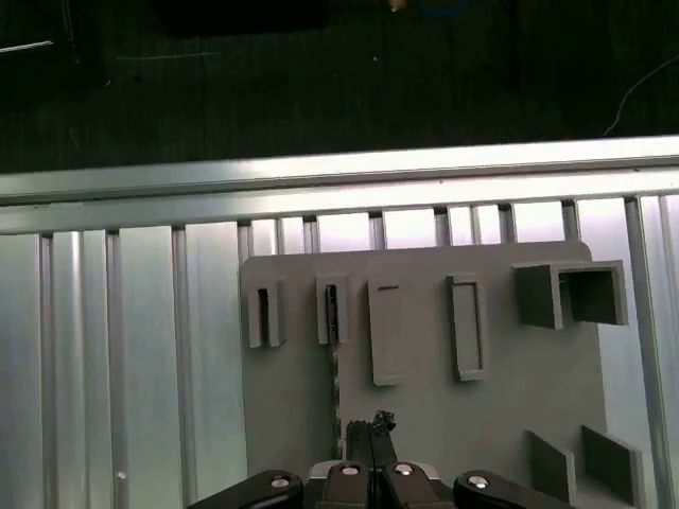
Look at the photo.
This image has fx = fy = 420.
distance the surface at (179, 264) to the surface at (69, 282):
6.7 centimeters
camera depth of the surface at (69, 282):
25.2 centimeters
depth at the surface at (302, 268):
24.9 centimeters
